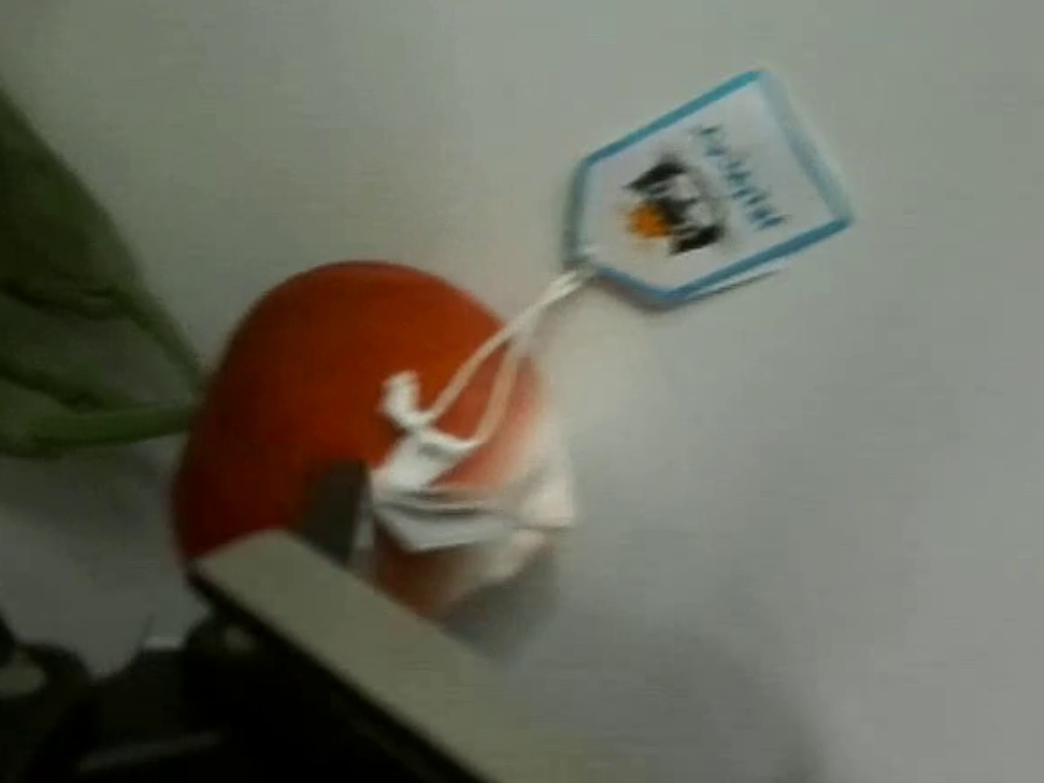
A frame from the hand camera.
[request] The white paper tag at (708,195): how wide? No need to be exact. Write numbers in words.
[reply] Three centimetres
